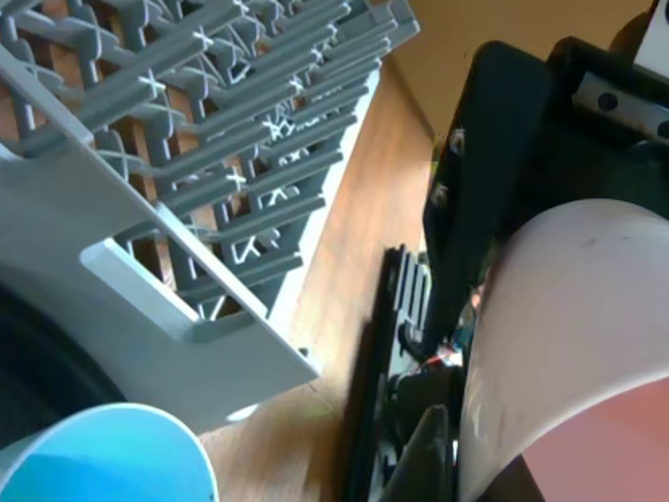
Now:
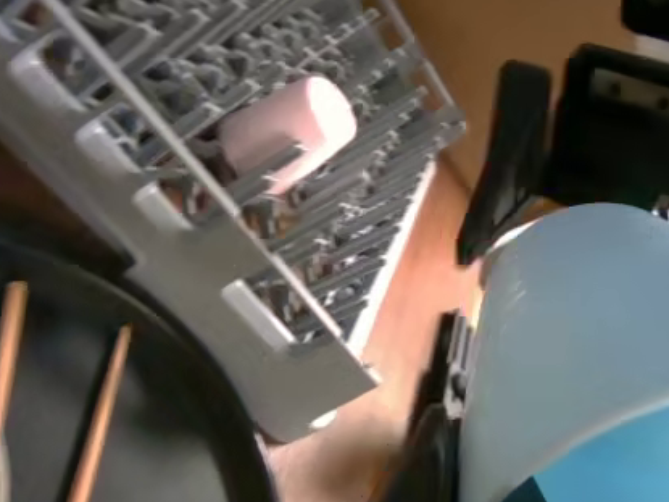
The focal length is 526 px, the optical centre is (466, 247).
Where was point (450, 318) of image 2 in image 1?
[396, 255]
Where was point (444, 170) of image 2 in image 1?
[389, 79]
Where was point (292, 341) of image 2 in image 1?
[195, 320]
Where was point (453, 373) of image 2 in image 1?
[400, 323]
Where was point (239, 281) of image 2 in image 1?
[107, 240]
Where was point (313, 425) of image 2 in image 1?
[231, 418]
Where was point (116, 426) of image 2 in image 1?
out of view
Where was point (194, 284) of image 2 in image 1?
[33, 243]
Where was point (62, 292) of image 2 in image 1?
out of view
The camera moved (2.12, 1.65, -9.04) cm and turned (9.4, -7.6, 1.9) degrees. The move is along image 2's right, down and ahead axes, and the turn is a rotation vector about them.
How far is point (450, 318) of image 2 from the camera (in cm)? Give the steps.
Same point in image 1: (396, 255)
Lens distortion: small
Corrected for the turn = (396, 255) rotated by (-9.4, 7.6, -1.9) degrees = (468, 343)
Shift in y = 343 − 318 = 25 px
Pixels from centre = 343 − 247 = 96 px
Depth = (focal length × move down − pixels from centre × move ahead) / shift = (526 × 1.65 − 96 × (-9.04)) / 25 = (867.9 − (-867.84)) / 25 = 1735.74 / 25 = 69.4 cm
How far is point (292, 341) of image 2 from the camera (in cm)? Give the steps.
Same point in image 1: (195, 320)
Lens distortion: small
Corrected for the turn = (195, 320) rotated by (-9.4, 7.6, -1.9) degrees = (274, 412)
Shift in y = 412 − 341 = 71 px
Pixels from centre = 412 − 247 = 165 px
Depth = (focal length × move down − pixels from centre × move ahead) / shift = (526 × 1.65 − 165 × (-9.04)) / 71 = (867.9 − (-1491.6)) / 71 = 2359.5 / 71 = 33.2 cm
